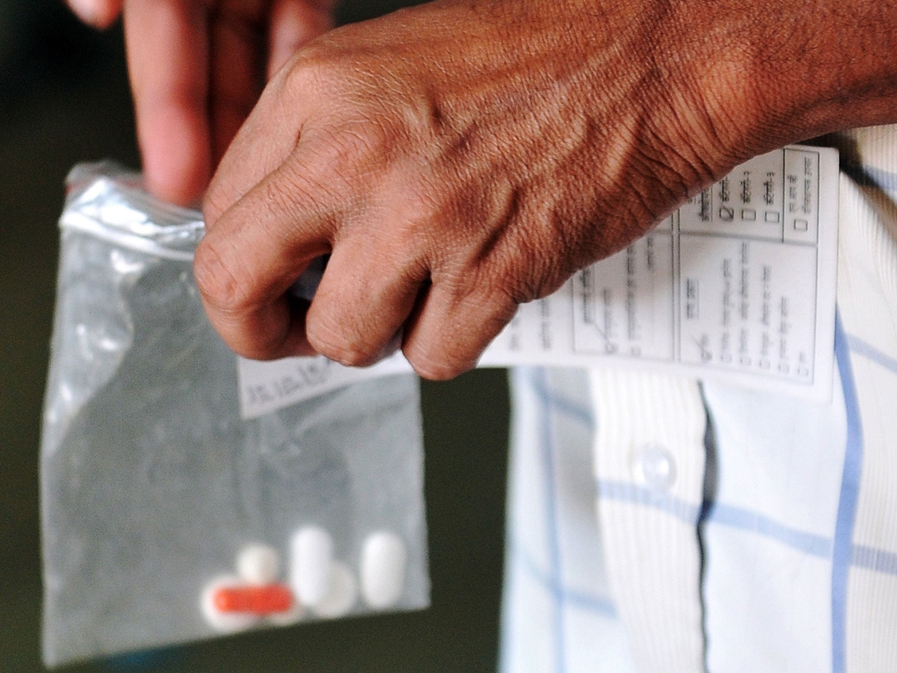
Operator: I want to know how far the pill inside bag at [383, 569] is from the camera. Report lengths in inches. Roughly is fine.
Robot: 12
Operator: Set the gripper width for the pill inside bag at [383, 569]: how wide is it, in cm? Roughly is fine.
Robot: 1
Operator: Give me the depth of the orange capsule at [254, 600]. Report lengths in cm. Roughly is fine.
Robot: 30
